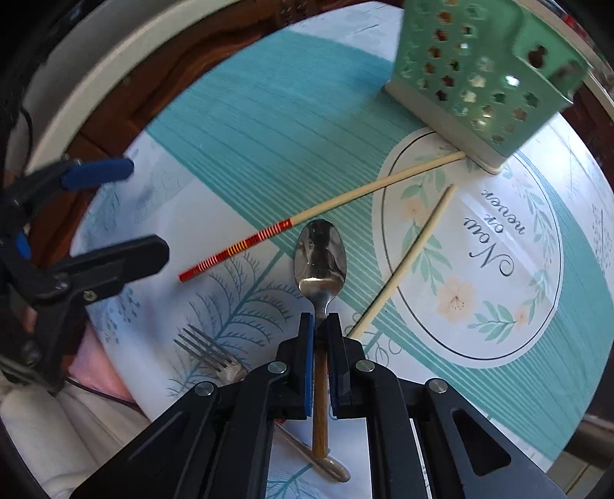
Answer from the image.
Depth of the spot at pixel (380,200) from the viewer?
~7.9 inches

What's the length of the vector from the spot at pixel (223,278) to the spot at pixel (494,209)?
~10.8 inches

At what distance from the camera does the spot at pixel (205,292) appear?
~7.8 inches

How far back from the lens is the spot at pixel (223,278)?
~7.8 inches

